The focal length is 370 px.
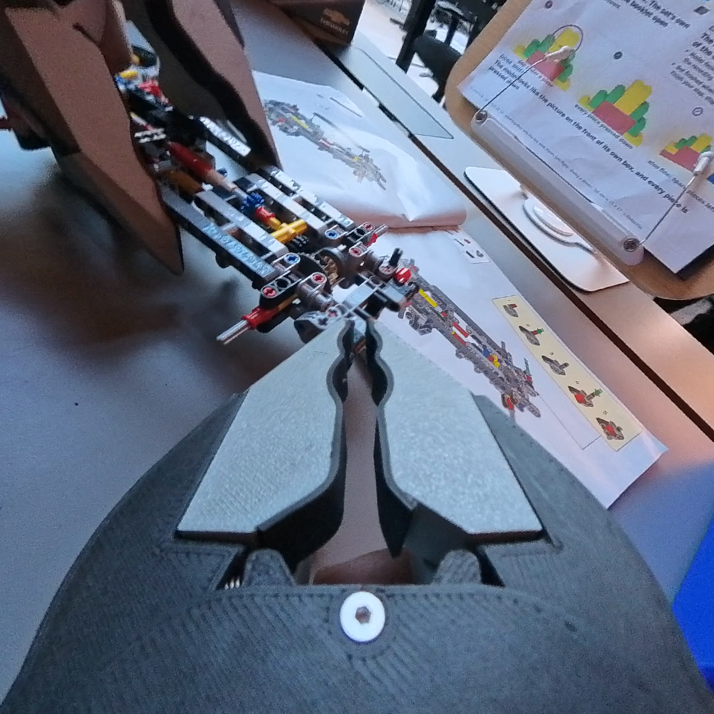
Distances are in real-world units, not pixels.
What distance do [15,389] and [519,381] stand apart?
0.280 meters

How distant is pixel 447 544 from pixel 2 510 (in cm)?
15.1

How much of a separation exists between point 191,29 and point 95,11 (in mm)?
37

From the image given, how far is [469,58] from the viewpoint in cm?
39.5

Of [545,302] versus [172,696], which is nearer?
[172,696]

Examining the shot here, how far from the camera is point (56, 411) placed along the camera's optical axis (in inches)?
5.99

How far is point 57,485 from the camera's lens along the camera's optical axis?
0.452 feet

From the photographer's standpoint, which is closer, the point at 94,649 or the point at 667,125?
the point at 94,649

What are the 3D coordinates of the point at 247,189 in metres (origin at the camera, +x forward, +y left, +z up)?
(0.196, 0.056, 0.087)

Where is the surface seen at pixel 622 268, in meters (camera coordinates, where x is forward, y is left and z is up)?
(0.344, -0.247, 0.082)

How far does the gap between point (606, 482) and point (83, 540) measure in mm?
280

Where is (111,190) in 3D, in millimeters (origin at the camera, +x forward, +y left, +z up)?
(156, 100, 68)

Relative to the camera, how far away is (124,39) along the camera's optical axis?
18.5cm

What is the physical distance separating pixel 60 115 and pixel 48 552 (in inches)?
6.02

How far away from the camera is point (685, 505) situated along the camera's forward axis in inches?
10.34

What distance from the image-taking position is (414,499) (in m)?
0.069

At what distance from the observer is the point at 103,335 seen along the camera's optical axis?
0.178m

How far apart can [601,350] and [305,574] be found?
332 mm

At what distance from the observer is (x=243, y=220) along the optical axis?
181 millimetres

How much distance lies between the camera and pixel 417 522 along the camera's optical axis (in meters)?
0.068
